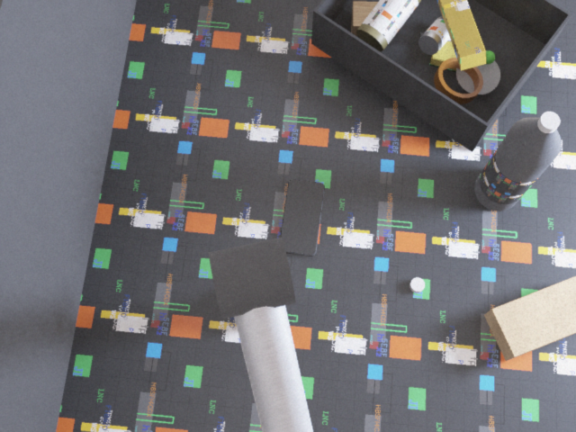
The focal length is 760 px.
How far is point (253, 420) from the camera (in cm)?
133.1
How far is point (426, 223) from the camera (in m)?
1.447
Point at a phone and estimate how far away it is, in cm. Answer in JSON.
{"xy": [302, 217], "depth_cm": 144.2}
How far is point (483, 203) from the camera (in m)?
1.452
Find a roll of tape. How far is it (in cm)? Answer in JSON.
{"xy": [451, 94], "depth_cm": 145.4}
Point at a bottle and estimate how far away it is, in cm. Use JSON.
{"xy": [434, 37], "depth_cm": 145.2}
